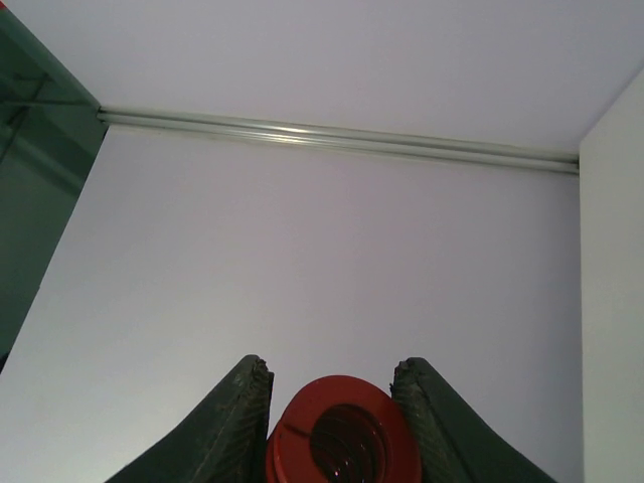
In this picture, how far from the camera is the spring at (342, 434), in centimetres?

Depth: 9 cm.

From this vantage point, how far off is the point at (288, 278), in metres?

0.66 m from the camera.

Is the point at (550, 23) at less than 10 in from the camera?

Nope

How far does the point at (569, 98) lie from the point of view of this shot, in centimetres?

Around 56 cm.

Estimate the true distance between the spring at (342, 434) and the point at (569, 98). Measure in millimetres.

Somewhere around 645 mm.

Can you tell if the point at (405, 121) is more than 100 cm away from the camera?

Nope

